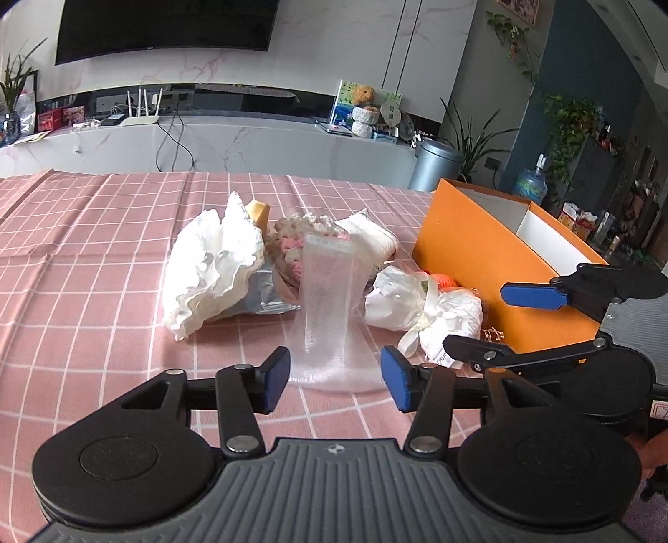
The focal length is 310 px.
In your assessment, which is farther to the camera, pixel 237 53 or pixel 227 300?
pixel 237 53

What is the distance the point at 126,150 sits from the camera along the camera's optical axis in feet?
3.968

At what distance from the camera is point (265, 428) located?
0.204 m

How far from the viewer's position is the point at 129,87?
1191mm

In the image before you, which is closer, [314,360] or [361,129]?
[314,360]

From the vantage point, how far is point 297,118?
63.44 inches

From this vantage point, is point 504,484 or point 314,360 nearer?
point 504,484

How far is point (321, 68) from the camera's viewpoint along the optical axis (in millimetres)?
1464

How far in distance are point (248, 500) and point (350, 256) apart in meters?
0.267

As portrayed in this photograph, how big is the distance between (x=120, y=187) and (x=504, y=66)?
7.981ft

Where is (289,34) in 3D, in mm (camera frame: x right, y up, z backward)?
(-248, 1294, -1290)

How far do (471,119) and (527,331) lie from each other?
2175 millimetres

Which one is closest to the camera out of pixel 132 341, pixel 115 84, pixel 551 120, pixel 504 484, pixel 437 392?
pixel 504 484

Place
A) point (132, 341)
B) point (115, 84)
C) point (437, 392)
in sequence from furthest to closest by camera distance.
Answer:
point (115, 84)
point (132, 341)
point (437, 392)

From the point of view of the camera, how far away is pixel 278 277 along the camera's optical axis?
29.6cm

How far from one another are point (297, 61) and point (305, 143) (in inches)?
19.90

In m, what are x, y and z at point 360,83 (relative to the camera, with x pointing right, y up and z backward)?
(0.141, 1.127, -1.574)

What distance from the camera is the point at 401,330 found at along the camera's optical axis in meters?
0.280

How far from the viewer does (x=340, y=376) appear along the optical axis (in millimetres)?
241

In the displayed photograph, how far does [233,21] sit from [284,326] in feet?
5.261

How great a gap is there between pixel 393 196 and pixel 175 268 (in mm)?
477

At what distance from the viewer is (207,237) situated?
9.62 inches

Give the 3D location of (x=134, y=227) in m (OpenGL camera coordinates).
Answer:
(-0.273, 0.069, -0.360)
